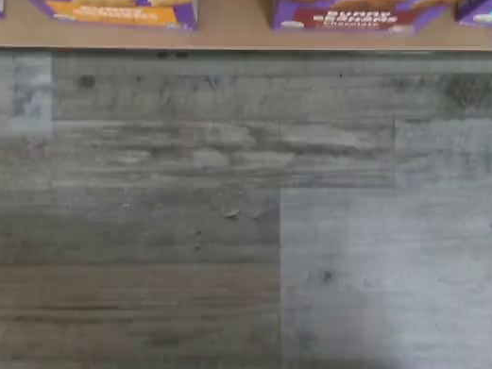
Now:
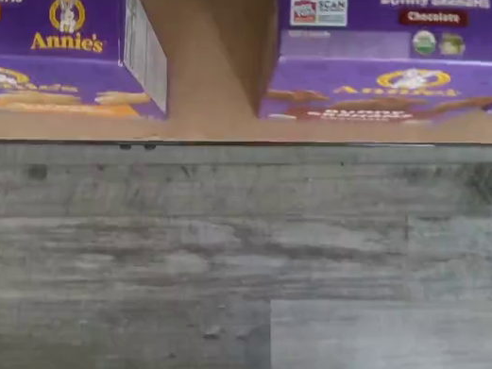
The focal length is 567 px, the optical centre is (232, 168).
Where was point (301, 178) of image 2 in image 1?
[306, 88]
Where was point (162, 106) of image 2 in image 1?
[196, 16]
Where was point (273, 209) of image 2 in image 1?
[282, 113]
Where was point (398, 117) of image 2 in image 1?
[386, 21]
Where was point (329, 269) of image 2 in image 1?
[328, 163]
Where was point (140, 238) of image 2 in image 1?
[172, 137]
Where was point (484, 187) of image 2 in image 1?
[460, 94]
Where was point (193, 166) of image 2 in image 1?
[215, 77]
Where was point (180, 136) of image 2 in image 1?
[208, 44]
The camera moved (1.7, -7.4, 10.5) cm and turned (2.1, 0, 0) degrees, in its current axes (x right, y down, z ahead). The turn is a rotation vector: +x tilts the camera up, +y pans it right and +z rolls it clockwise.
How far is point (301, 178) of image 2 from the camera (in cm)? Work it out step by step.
Match in image 1: (306, 88)
Lens distortion: small
Corrected for the turn = (306, 88) rotated by (-2.1, 0, 0) degrees = (306, 109)
Disparity in y = 109 - 178 = -69 px
Pixels from centre = 109 - 168 = -59 px
Depth = (focal length * move down - pixels from centre * move ahead) / disparity = (567 * (-7.4) - (-59) * 10.5) / (-69) = (-4195.8 - (-619.5)) / (-69) = -3576.3 / (-69) = 51.8 cm
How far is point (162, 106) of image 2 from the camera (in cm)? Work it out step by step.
Match in image 1: (196, 16)
Lens distortion: small
Corrected for the turn = (196, 16) rotated by (-2.1, 0, 0) degrees = (196, 38)
Disparity in y = 38 - 106 = -68 px
Pixels from centre = 38 - 168 = -130 px
Depth = (focal length * move down - pixels from centre * move ahead) / disparity = (567 * (-7.4) - (-130) * 10.5) / (-68) = (-4195.8 - (-1365)) / (-68) = -2830.8 / (-68) = 41.6 cm
